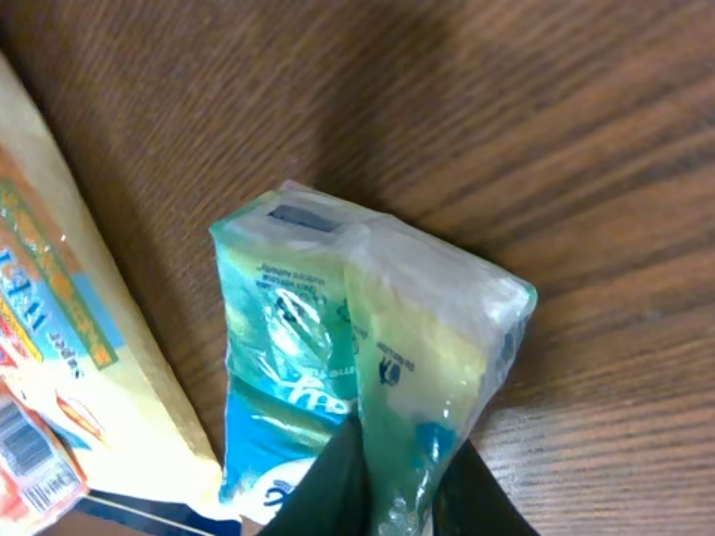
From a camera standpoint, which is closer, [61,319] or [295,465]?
[295,465]

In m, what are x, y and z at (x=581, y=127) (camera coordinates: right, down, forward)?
(0.033, -0.021, 0.068)

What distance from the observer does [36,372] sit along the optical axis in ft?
0.465

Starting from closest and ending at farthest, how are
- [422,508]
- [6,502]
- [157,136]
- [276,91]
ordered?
[422,508], [276,91], [157,136], [6,502]

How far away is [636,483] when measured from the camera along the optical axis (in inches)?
3.28

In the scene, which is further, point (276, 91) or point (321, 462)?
point (276, 91)

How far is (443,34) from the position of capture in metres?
0.074

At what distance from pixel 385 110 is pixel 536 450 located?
0.071 m

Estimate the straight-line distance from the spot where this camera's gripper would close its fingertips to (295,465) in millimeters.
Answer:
21

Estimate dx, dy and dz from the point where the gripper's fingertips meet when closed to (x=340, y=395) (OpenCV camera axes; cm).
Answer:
(-1.1, -1.2, -0.9)

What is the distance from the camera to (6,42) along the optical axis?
140mm

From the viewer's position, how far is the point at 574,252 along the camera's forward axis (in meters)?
0.075

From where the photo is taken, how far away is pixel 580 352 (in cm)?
8.1

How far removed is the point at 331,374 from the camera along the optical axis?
0.085 metres

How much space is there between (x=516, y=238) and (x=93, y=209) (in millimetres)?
125

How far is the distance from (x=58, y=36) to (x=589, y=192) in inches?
5.19

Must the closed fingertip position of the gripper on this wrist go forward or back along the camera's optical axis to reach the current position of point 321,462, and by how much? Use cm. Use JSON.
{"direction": "back", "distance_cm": 2.0}

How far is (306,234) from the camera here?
3.26 inches

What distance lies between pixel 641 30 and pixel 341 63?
0.157 ft

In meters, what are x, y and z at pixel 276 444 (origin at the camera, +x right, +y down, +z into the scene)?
(-0.016, 0.035, 0.097)

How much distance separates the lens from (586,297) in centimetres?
7.6

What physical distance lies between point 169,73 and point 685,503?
13.4 cm

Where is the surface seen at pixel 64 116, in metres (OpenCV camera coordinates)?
(-0.079, -0.041, 0.138)

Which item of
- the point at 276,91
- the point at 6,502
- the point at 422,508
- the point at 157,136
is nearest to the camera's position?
the point at 422,508

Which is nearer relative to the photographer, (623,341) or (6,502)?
(623,341)

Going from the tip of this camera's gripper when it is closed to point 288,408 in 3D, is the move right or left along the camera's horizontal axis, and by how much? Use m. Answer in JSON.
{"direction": "left", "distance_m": 0.021}

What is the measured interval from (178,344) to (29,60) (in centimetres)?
8.7
